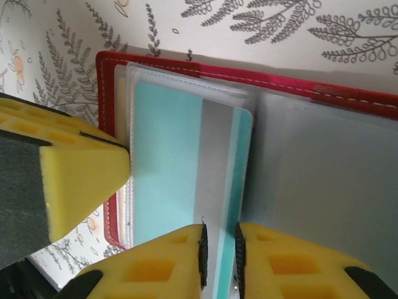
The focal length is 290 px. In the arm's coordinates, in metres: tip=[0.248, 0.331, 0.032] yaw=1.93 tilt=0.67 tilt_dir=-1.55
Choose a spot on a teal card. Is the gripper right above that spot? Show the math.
Teal card: pixel (176, 163)
Going straight down, the gripper lands at: (238, 221)
Offset right in the image ~ -0.028 m
Offset up in the image ~ 0.016 m
Image right, in the arm's axes = (cos(yaw), sin(yaw)) = (cos(1.93), sin(1.93)) = (-0.352, 0.936)
Image up, in the arm's axes = (-sin(yaw), cos(yaw)) = (-0.936, -0.352)
Move = offset right * image right + offset up * image up = -0.028 * (-0.352, 0.936) + 0.016 * (-0.936, -0.352) = (-0.005, -0.032) m
New position = tip + move = (0.248, 0.331) + (-0.005, -0.032) = (0.243, 0.299) m
Distance to move = sqrt((-0.005)**2 + (-0.032)**2) = 0.032 m
Lined up (within 0.02 m)? 0.032 >= 0.02, so no
